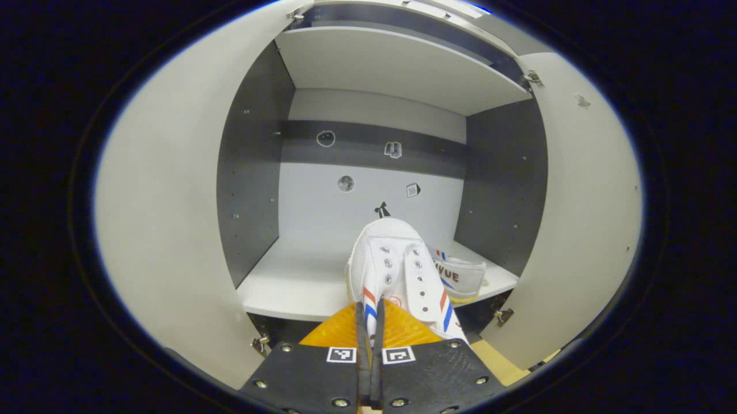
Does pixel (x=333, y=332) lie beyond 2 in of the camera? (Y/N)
Y.
